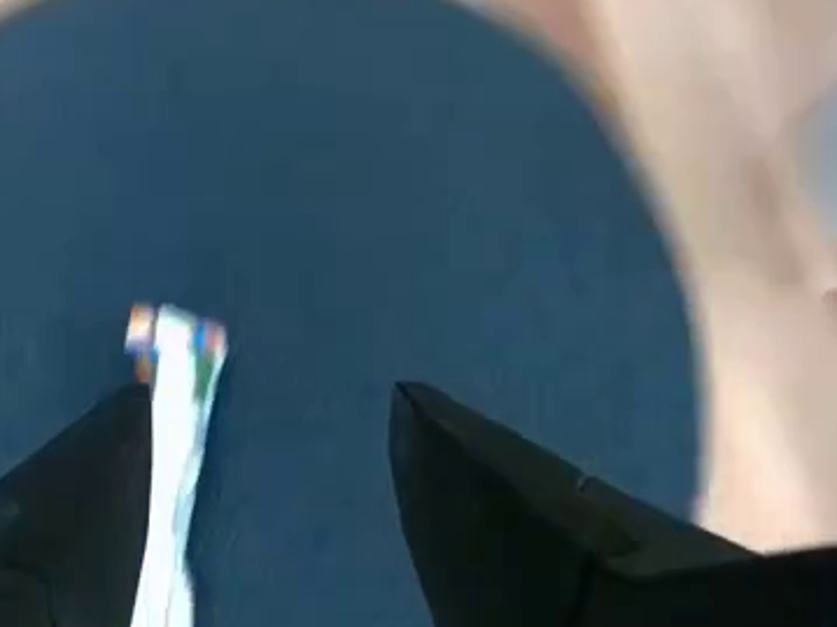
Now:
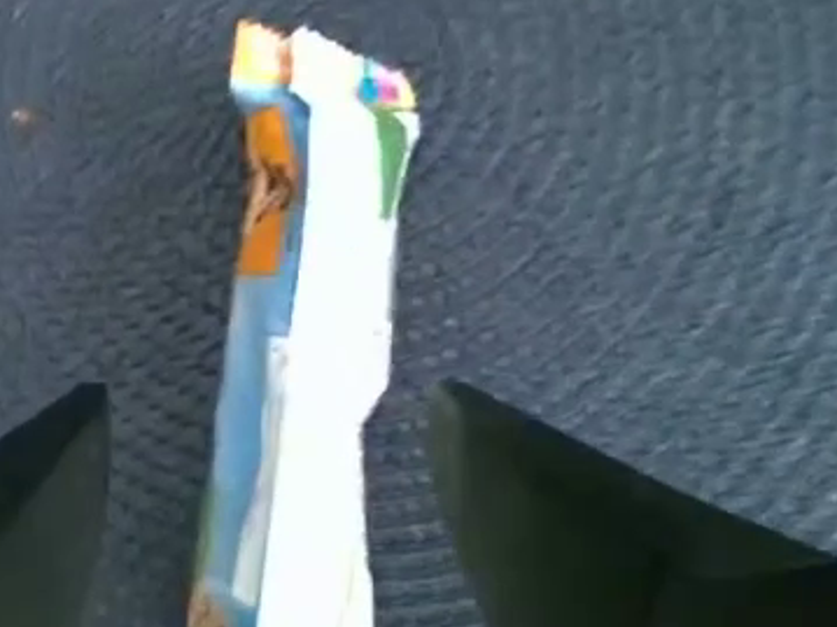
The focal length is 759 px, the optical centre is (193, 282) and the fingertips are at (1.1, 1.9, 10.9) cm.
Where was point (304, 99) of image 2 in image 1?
[158, 350]
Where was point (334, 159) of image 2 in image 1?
[169, 381]
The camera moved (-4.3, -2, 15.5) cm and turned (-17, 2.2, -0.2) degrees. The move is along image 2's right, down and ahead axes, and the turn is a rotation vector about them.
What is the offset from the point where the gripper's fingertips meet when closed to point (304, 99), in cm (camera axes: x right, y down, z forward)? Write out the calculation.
In image 1: (158, 350)
Lens distortion: small
Without the rotation = (158, 350) rotated by (17, -2.2, 0.2) degrees = (128, 122)
Disparity in x = 128 − 304 = -176 px
Pixels from centre = 128 − 193 = -65 px
Depth = (focal length × move right − pixels from centre × move ahead) / disparity = (759 × (-4.3) − (-65) × 15.5) / (-176) = (-3263.7 − (-1007.5)) / (-176) = -2256.2 / (-176) = 12.8 cm
Right of the camera = (x − centre x) × depth / focal length = (304 − 193) × 12.8 / 759 = 1.9 cm
Down from the camera = (y − centre y) × depth / focal length = (99 − 282) × 12.8 / 759 = -3.1 cm
Offset = (right, down, depth) − fingertips = (1.9, -3.1, 12.8) − (1.1, 1.9, 10.9) = (0.8, -5.0, 1.9) cm
Would closing now pinch that exact spot? no
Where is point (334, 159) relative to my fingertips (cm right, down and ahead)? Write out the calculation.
In image 1: (169, 381)
Lens distortion: small
Without the rotation = (169, 381) rotated by (17, -2.2, 0.2) degrees = (139, 154)
Disparity in x = 139 − 334 = -195 px
Pixels from centre = 139 − 193 = -54 px
Depth = (focal length × move right − pixels from centre × move ahead) / disparity = (759 × (-4.3) − (-54) × 15.5) / (-195) = (-3263.7 − (-837)) / (-195) = -2426.7 / (-195) = 12.4 cm
Right of the camera = (x − centre x) × depth / focal length = (334 − 193) × 12.4 / 759 = 2.3 cm
Down from the camera = (y − centre y) × depth / focal length = (159 − 282) × 12.4 / 759 = -2.0 cm
Offset = (right, down, depth) − fingertips = (2.3, -2.0, 12.4) − (1.1, 1.9, 10.9) = (1.2, -3.9, 1.5) cm
Would closing now pinch that exact spot? no
